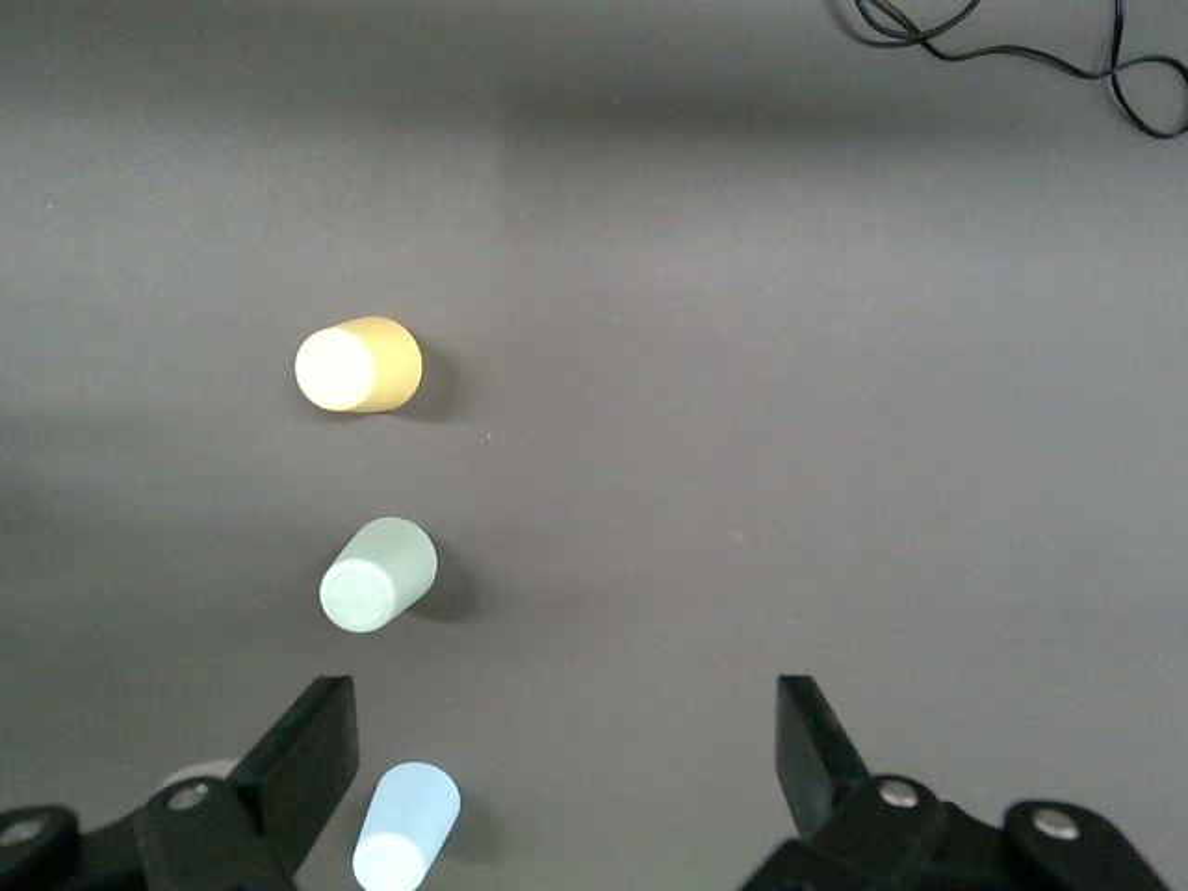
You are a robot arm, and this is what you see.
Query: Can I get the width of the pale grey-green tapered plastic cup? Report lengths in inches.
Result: 2.5
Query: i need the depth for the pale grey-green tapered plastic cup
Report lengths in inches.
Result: 20.4
